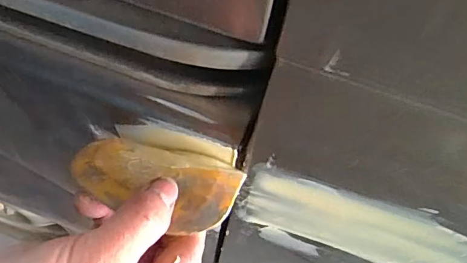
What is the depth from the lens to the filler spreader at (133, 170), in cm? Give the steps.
Edges: (71, 169), (232, 206)
Physical span across the line of sight ≈ 9.6 cm
Span in pixels = √((232 - 71)² + (206 - 169)²) = 165 px
Focal length ≈ 440 px
Depth = focal length · physical span / span in pixels = 440 · 9.6 / 165 = 25.6 cm
